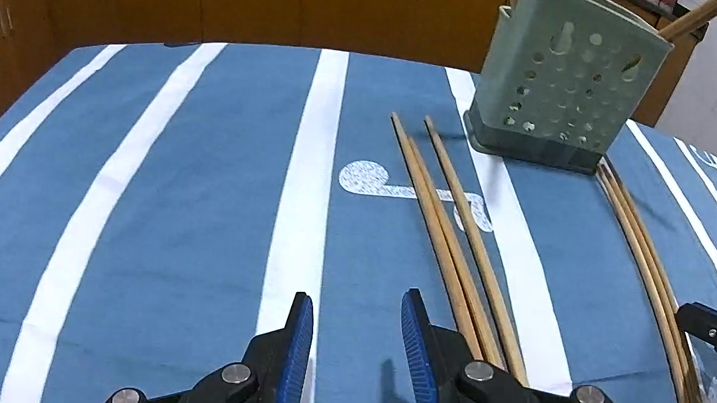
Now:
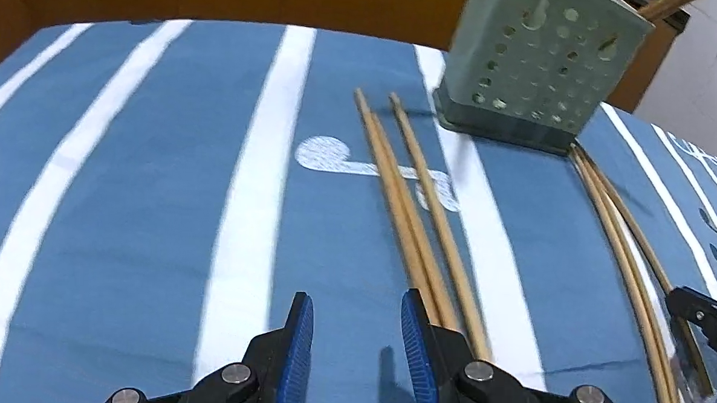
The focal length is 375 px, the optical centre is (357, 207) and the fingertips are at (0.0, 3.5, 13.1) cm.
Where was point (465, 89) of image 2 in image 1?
[497, 113]
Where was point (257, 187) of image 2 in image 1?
[301, 211]
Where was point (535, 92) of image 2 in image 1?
[563, 114]
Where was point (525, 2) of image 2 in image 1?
[552, 29]
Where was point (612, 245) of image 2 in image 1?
[636, 260]
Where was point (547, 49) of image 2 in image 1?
[574, 73]
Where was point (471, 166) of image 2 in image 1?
[503, 187]
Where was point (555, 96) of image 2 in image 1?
[582, 117]
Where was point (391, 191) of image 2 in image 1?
[429, 213]
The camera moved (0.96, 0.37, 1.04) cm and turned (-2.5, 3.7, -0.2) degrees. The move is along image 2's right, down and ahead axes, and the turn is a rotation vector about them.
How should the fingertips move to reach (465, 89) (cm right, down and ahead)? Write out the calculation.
In image 1: (497, 113)
Lens distortion: small
Corrected for the turn = (497, 113) rotated by (2.5, -3.7, 0.2) degrees = (472, 98)
Shift in y = 98 − 89 = 9 px, too small to triangulate
Depth by eye ≈ 25.2 cm
Right of the camera ≈ 7.8 cm
Down from the camera ≈ -8.5 cm
Offset = (right, down, depth) − fingertips = (7.8, -8.5, 25.2) − (0.0, 3.5, 13.1) = (7.8, -12.0, 12.1) cm
Between the fingers? no
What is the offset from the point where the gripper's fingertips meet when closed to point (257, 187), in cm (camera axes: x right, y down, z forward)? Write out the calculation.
In image 1: (301, 211)
Lens distortion: too large to triangulate
Depth by eye ≈ 20.2 cm
Right of the camera ≈ -5.6 cm
Down from the camera ≈ -1.1 cm
Offset = (right, down, depth) − fingertips = (-5.6, -1.1, 20.2) − (0.0, 3.5, 13.1) = (-5.6, -4.6, 7.1) cm
Between the fingers? no
